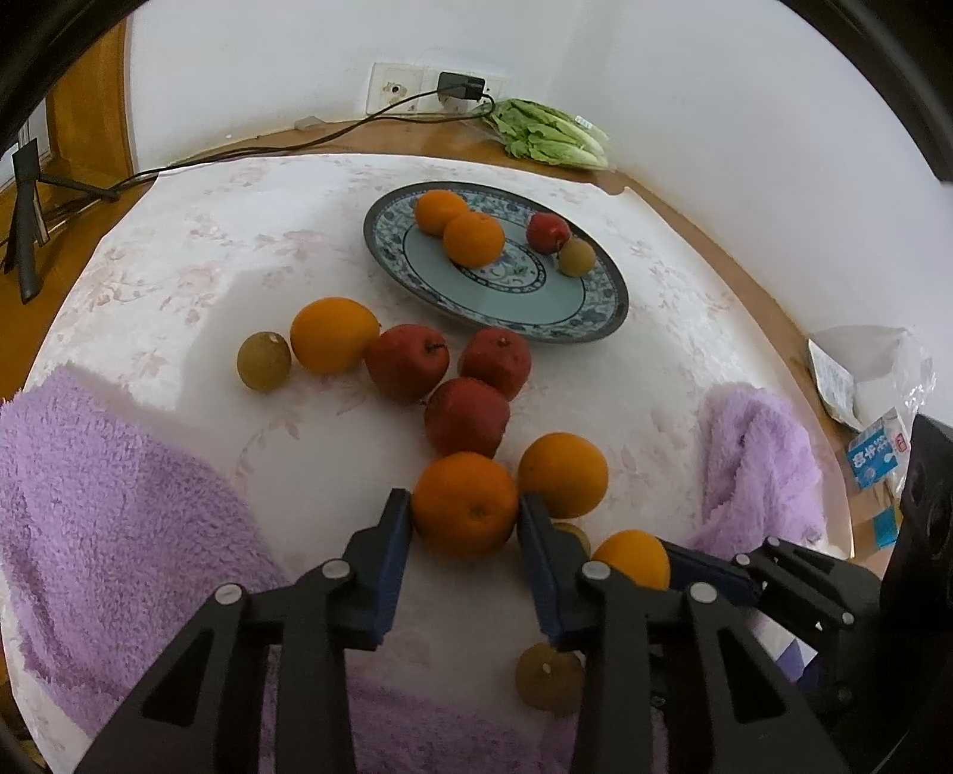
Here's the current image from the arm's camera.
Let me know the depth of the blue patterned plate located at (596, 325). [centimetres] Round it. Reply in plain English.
The blue patterned plate located at (596, 325) lies at roughly 20 cm from the camera.
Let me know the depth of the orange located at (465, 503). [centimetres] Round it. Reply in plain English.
The orange located at (465, 503) lies at roughly 10 cm from the camera.
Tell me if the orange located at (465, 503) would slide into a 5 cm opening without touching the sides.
Yes.
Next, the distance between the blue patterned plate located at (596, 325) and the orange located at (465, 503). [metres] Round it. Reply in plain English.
The 3D distance between the blue patterned plate located at (596, 325) and the orange located at (465, 503) comes to 0.14 m.
